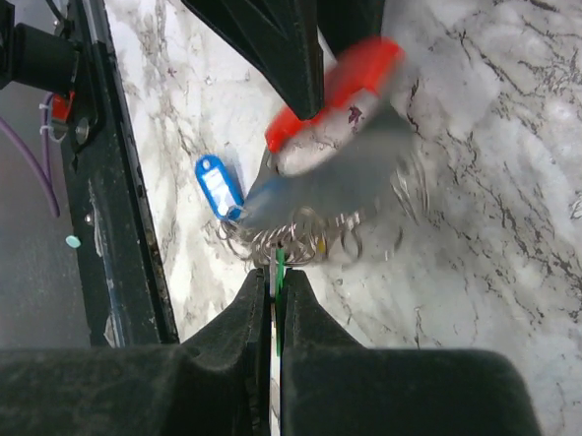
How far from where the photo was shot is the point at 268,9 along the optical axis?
145 mm

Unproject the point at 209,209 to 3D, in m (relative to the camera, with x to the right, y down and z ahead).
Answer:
(-0.061, -0.007, 0.293)

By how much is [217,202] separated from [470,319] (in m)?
0.175

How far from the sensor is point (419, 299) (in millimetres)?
183

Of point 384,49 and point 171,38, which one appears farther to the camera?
point 171,38

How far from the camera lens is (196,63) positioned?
1.037ft

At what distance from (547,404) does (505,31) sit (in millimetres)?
156

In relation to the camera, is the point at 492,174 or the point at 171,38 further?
the point at 171,38

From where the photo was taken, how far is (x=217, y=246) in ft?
0.930

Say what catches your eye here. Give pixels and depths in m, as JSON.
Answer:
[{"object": "blue key tag", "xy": [217, 186], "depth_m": 0.271}, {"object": "thin green key tag", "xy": [279, 269], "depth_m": 0.133}]

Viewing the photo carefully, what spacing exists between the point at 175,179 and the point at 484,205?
0.790ft

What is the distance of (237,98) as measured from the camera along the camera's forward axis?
0.279m

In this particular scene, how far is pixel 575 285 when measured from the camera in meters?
0.143

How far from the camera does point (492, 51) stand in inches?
6.65

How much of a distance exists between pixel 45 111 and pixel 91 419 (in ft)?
2.027

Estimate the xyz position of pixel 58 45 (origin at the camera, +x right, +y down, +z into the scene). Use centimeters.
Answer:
(-25.8, -19.1, 43.3)

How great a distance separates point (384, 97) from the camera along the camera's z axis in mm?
202

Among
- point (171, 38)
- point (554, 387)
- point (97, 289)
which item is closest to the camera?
point (554, 387)
